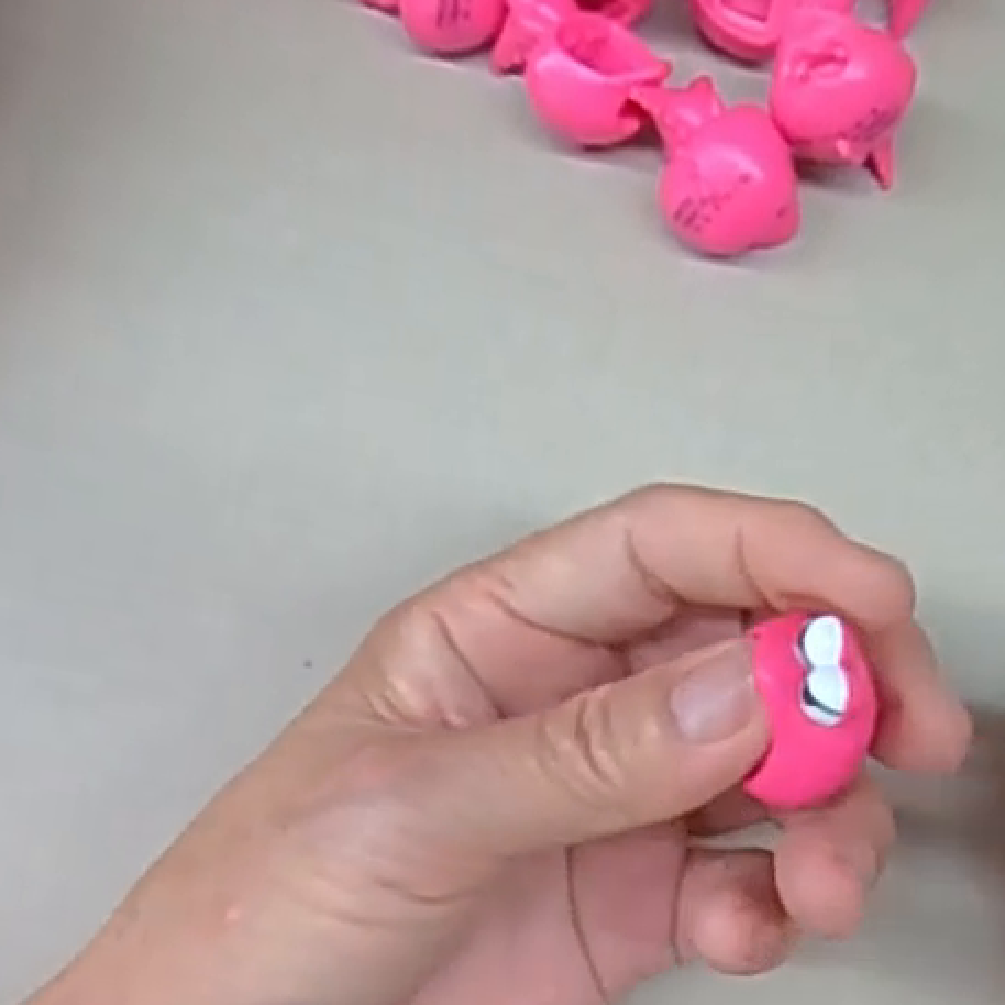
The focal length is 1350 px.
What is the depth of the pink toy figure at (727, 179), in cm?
25.1
